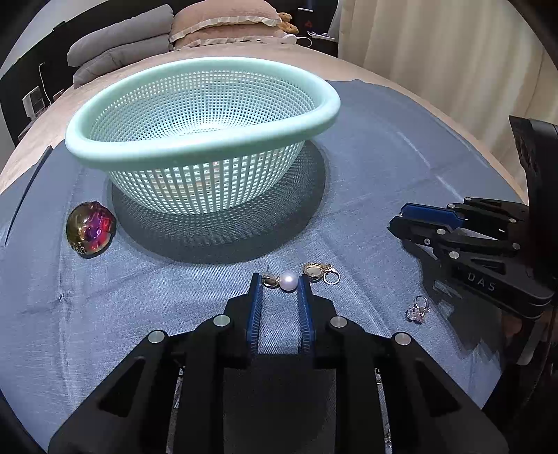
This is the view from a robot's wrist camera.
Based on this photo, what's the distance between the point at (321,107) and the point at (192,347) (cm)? 12.7 cm
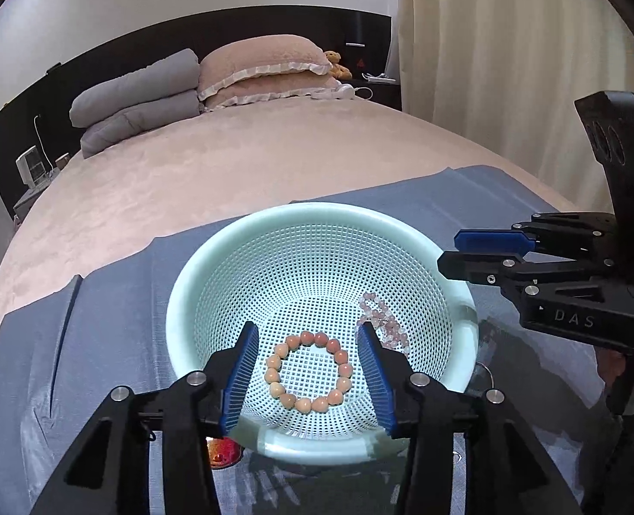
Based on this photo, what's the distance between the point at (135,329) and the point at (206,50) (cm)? 147.0 cm
